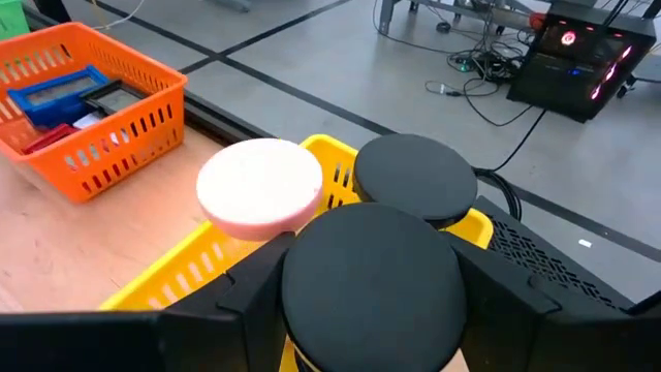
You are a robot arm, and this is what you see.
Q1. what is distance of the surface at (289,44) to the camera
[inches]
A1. About 89.3 inches.

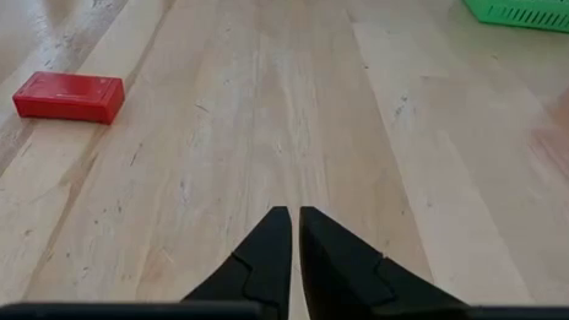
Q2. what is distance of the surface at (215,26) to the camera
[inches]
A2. About 15.1 inches.

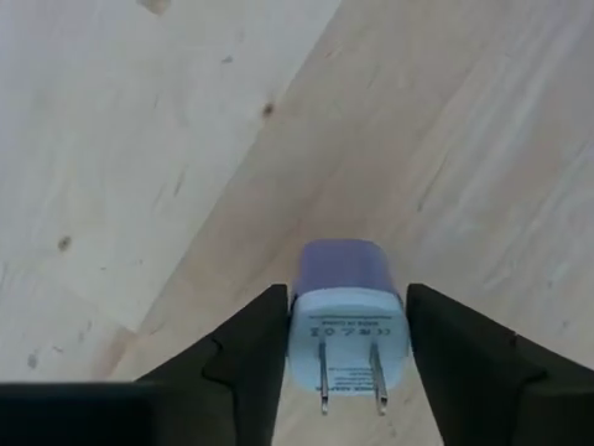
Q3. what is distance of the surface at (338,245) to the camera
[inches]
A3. About 4.5 inches.

